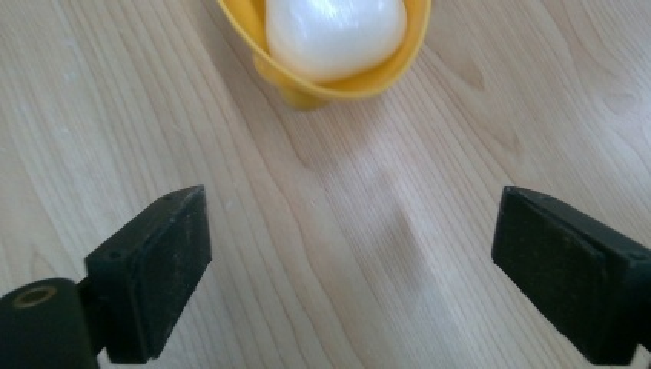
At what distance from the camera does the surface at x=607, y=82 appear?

Approx. 6 in

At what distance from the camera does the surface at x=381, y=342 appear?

Approx. 6 in

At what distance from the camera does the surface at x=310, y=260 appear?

Approx. 6 in

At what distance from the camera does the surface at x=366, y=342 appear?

Approx. 6 in

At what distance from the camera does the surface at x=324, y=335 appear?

Approx. 6 in

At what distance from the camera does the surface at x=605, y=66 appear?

Approx. 7 in

